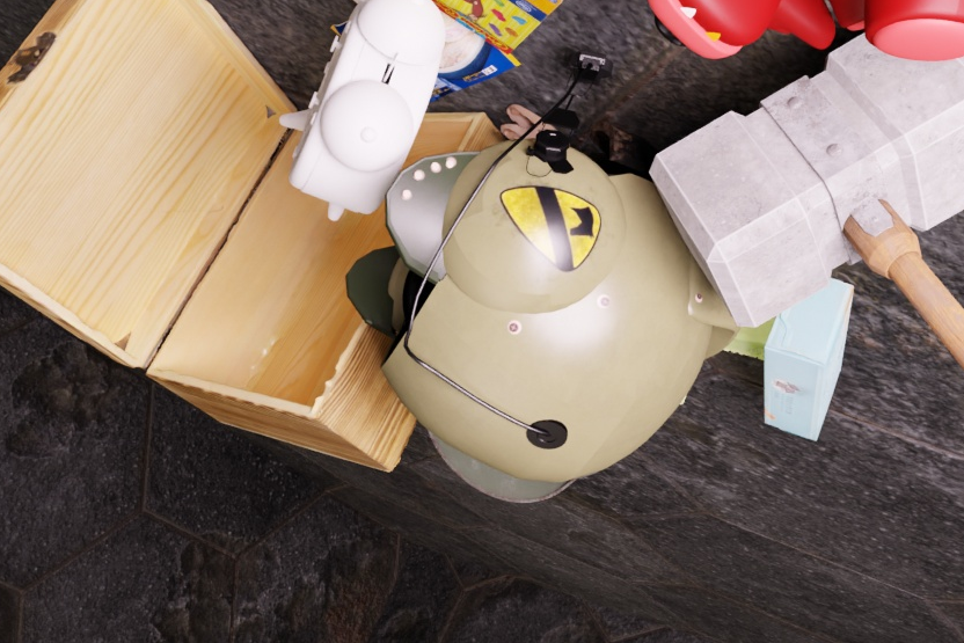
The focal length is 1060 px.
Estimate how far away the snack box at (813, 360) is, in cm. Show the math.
Opposite edges: (832, 278), (784, 431)
Real span ≈ 13.4 cm
Span in pixels = sqrt((832 - 784)^2 + (431 - 278)^2) = 160 px
Distance from the camera = focal length * real span / span in pixels = 1060 * 13.4 / 160 = 88.8 cm
